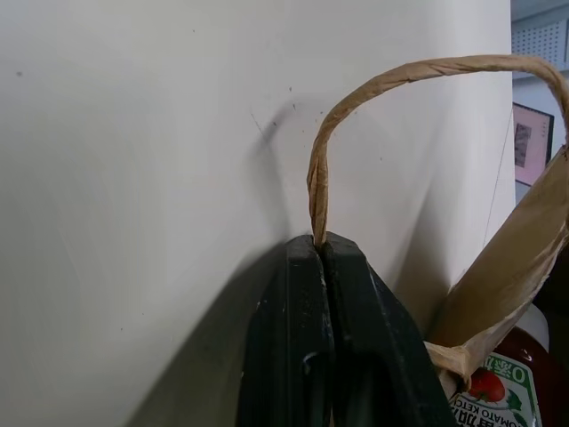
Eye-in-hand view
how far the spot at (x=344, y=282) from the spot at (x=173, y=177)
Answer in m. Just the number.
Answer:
0.040
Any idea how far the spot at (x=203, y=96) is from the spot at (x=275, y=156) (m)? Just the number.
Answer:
0.025
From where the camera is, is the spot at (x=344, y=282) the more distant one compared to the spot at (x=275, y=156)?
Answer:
No
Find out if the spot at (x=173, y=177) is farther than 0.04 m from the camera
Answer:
Yes
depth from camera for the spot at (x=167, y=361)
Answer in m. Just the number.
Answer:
0.072
